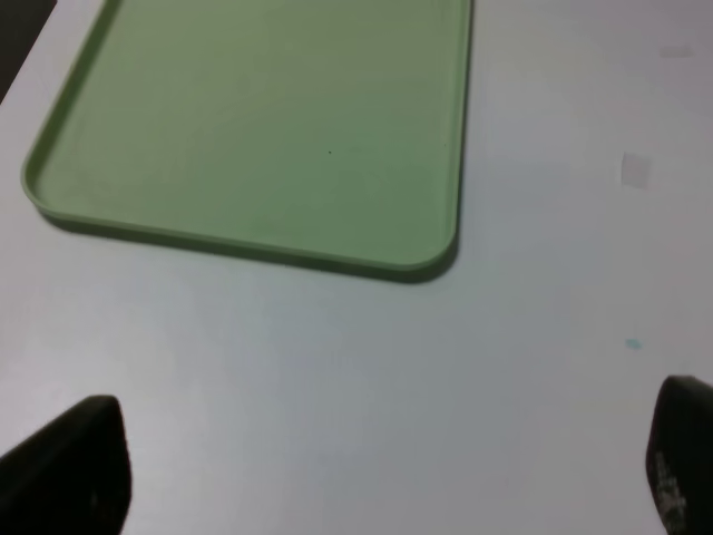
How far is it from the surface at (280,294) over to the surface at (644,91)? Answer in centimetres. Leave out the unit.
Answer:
32.6
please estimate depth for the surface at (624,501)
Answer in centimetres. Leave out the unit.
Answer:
35.3
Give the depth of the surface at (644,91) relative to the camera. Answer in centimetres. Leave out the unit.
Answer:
51.6
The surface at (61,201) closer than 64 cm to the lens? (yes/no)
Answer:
Yes
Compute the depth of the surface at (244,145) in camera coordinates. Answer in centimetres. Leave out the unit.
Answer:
45.3
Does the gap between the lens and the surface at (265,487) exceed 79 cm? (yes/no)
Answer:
No
